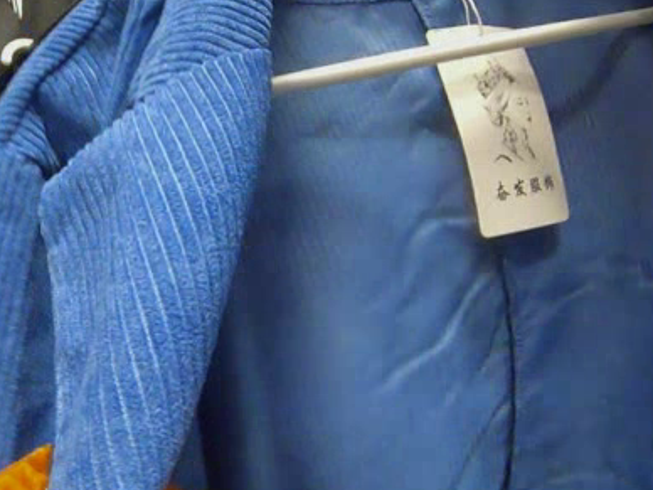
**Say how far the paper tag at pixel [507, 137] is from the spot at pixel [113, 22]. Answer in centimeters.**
15.6 cm

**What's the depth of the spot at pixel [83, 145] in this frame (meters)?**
0.175 m

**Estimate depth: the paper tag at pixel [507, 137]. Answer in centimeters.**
19.0 cm

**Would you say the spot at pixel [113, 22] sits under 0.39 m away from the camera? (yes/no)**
Yes

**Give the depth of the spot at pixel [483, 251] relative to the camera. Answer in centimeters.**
19.0 cm

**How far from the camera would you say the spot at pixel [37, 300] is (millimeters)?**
162 mm

